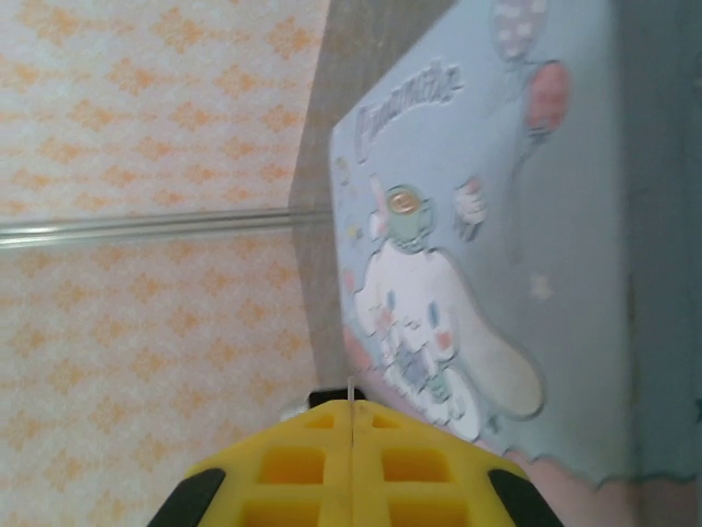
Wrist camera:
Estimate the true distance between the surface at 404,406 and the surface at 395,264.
Around 5.6 centimeters.

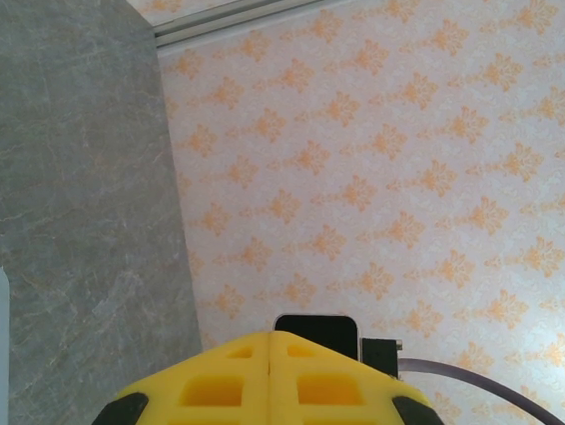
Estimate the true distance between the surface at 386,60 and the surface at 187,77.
Around 34.5 centimeters.

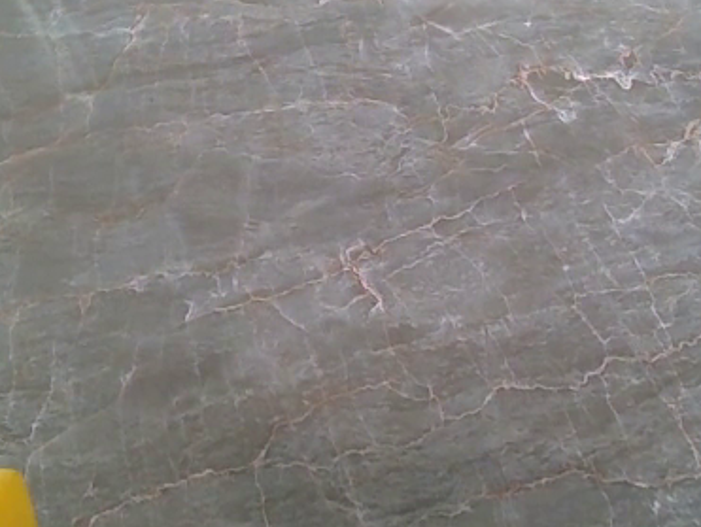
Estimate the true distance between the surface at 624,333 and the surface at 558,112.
Around 7.8 centimeters.

